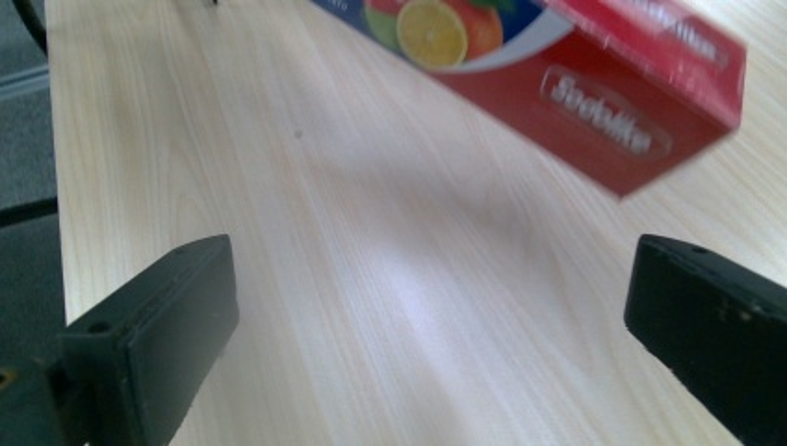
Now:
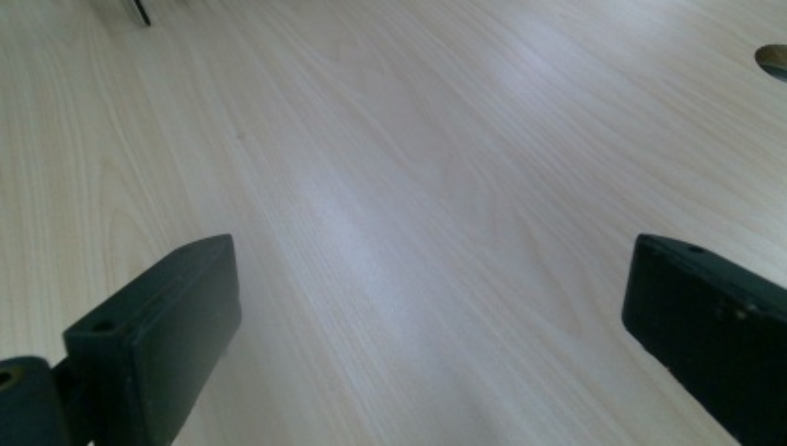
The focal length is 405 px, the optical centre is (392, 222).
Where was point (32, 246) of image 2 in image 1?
[108, 219]
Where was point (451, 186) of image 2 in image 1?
[492, 212]
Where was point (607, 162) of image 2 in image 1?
[643, 207]
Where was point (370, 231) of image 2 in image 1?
[411, 246]
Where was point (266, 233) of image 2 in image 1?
[316, 235]
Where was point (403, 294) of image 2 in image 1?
[436, 311]
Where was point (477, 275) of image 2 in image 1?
[505, 303]
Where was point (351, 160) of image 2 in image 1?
[400, 173]
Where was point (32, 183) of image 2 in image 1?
[107, 157]
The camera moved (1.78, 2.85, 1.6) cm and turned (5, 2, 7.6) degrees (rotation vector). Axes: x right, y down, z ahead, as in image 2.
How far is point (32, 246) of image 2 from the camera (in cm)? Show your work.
Same point in image 1: (108, 219)
Lens distortion: small
Corrected for the turn = (108, 219) rotated by (-5, -2, -7.6) degrees = (89, 295)
Disparity in x = 89 - 32 = 57 px
Pixels from centre = 89 - 392 = -303 px
Depth = (focal length × move right - pixels from centre × move ahead) / disparity = (405 × 1.78 - (-303) × 1.6) / 57 = (720.9 - (-484.8)) / 57 = 1205.7 / 57 = 21.2 cm
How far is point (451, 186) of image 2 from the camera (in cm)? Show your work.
Same point in image 1: (492, 212)
Lens distortion: small
Corrected for the turn = (492, 212) rotated by (-5, -2, -7.6) degrees = (477, 235)
Disparity in y = 235 - 186 = 49 px
Pixels from centre = 235 - 222 = 13 px
Depth = (focal length × move down - pixels from centre × move ahead) / disparity = (405 × 2.85 - 13 × 1.6) / 49 = (1154.25 - 20.8) / 49 = 1133.45 / 49 = 23.1 cm
